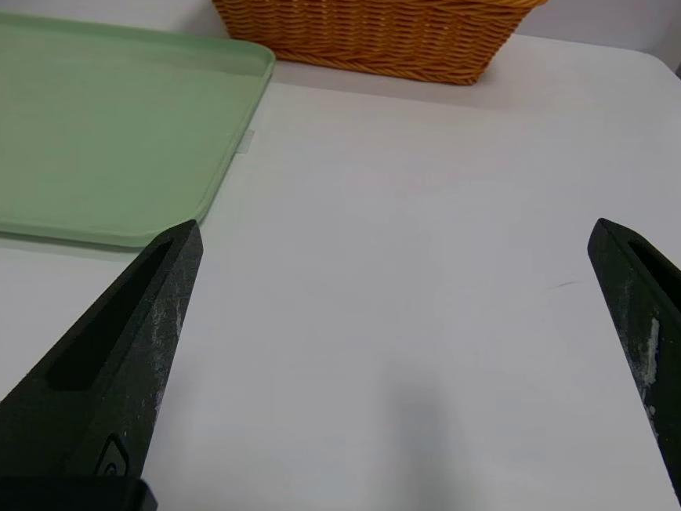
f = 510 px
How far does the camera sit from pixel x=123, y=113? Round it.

0.35m.

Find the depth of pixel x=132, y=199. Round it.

0.29m.

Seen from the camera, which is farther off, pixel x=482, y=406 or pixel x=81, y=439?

Pixel x=482, y=406.

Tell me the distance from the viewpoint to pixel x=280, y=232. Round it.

0.28m.

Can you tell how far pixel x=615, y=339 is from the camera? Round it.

0.24m.

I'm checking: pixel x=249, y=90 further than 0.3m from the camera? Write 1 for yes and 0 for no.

1

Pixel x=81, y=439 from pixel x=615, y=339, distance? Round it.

0.24m.

